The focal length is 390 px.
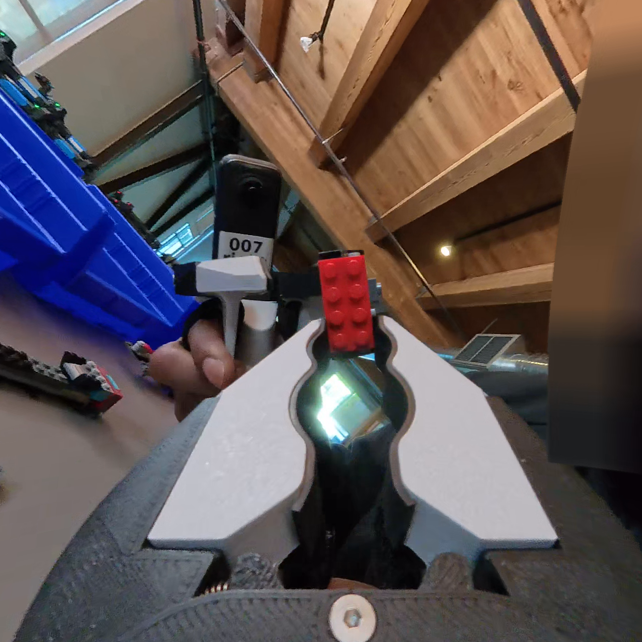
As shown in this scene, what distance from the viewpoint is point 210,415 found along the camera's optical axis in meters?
0.089

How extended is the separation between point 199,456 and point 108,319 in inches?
17.61

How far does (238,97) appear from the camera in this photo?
201.19 inches

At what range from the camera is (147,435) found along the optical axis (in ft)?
1.112

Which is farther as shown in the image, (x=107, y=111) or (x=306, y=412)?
(x=107, y=111)

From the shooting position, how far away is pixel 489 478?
6.8 cm

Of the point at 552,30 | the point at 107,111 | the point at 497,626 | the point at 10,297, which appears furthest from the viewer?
the point at 107,111

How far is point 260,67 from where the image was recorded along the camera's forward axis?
4.972 meters

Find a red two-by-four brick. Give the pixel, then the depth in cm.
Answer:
(347, 305), 13.5 cm

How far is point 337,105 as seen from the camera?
4093mm

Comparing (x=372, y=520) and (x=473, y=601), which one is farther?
(x=372, y=520)

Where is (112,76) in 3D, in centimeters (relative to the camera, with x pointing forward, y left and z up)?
(439.1, 207.3, 241.7)

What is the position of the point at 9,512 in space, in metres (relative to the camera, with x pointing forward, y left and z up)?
(0.162, 0.127, -0.080)

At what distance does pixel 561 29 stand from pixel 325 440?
9.715ft

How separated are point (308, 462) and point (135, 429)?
302 mm

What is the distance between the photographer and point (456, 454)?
0.074m

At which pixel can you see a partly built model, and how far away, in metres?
(42, 373), 0.247 metres

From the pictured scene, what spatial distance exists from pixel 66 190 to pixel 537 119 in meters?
2.845

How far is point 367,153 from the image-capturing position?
4.674 metres
